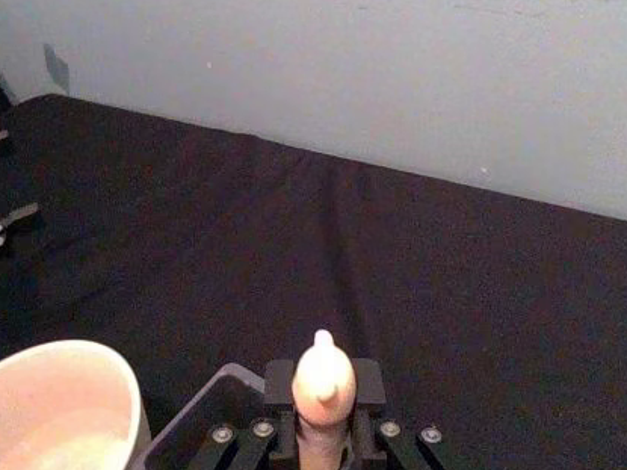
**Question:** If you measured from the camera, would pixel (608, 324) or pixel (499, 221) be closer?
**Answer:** pixel (608, 324)

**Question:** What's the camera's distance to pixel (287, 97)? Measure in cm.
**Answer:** 54.6

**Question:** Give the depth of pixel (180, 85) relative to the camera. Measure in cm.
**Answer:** 64.2

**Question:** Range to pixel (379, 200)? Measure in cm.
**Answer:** 47.9

